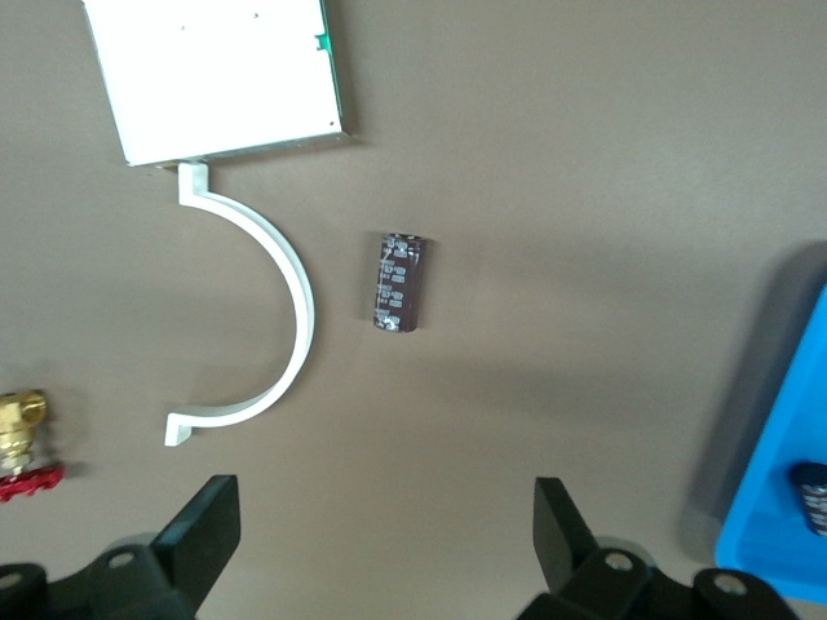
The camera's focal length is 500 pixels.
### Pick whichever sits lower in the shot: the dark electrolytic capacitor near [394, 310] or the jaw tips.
In the shot, the jaw tips appear lower than the dark electrolytic capacitor near [394, 310].

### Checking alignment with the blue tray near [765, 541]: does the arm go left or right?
Relative to the end effector, the blue tray falls on the right.

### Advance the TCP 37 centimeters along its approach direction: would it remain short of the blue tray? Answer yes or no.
no

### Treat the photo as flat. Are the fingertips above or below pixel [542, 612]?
In the photo, the fingertips are above pixel [542, 612].

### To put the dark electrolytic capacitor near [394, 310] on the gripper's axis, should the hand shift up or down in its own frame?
To aim directly at the dark electrolytic capacitor near [394, 310], the end effector must shift, in its own frame, up.

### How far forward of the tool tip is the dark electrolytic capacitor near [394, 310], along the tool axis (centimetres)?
The along-axis distance from the fingertips to the dark electrolytic capacitor near [394, 310] works out to 16.5 centimeters.

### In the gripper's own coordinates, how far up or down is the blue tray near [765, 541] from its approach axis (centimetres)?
In the gripper's own frame, the vertical correction needed to align with the blue tray near [765, 541] is 13.8 centimeters down.

